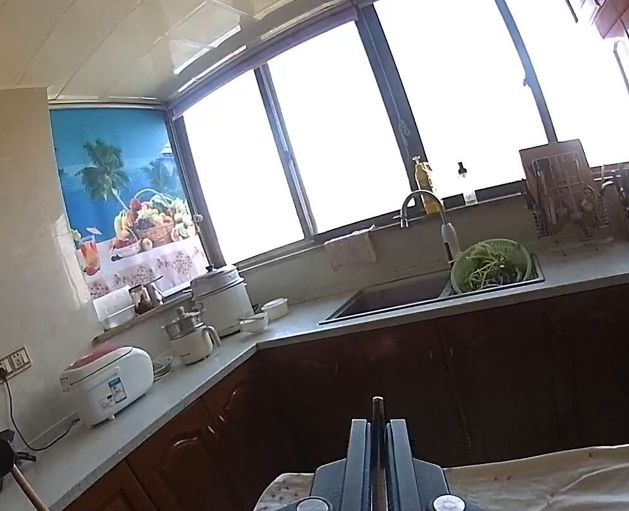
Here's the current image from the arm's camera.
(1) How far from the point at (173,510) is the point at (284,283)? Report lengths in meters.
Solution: 1.30 m
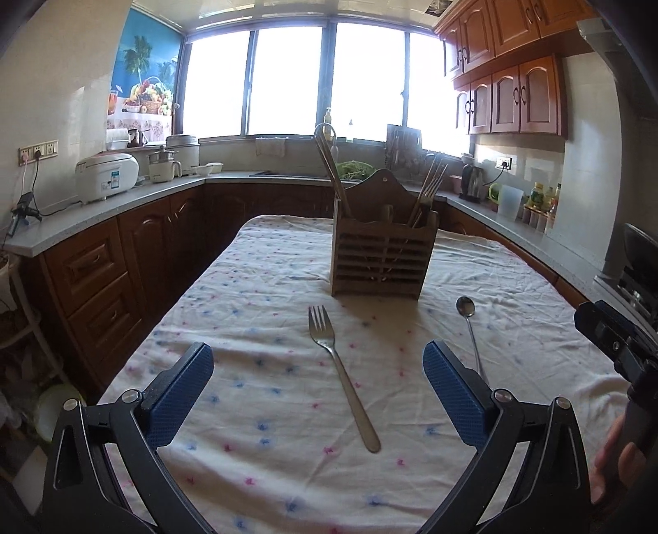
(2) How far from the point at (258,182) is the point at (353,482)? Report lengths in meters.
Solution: 1.39 m
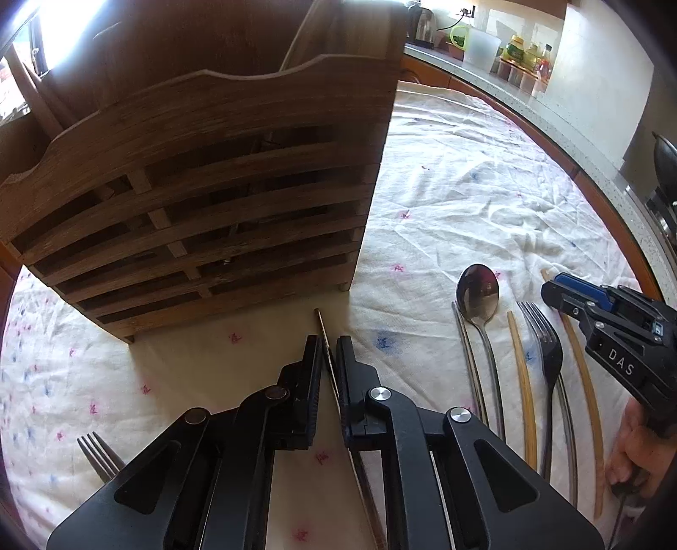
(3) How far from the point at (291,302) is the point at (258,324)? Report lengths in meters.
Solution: 0.02 m
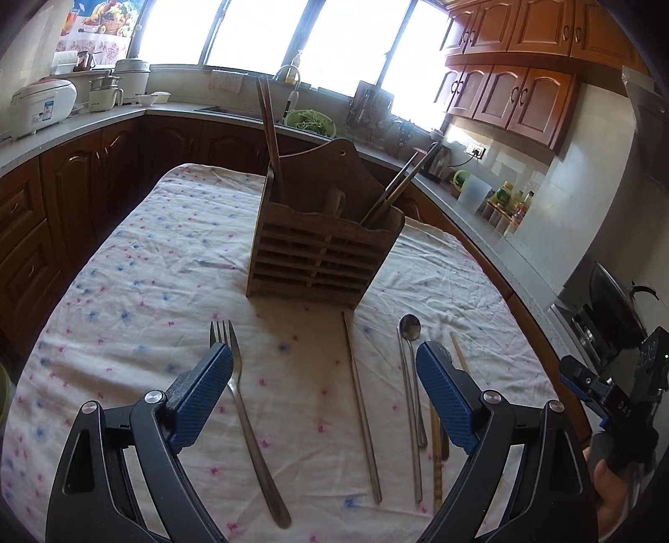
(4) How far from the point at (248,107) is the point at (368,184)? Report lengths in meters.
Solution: 1.58 m
